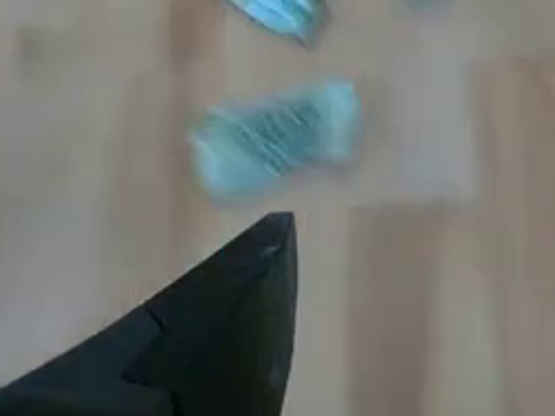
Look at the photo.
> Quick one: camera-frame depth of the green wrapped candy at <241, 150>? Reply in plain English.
It's about 9.5 in away.
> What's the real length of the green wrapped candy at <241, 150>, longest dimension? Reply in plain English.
2.3 in end to end.
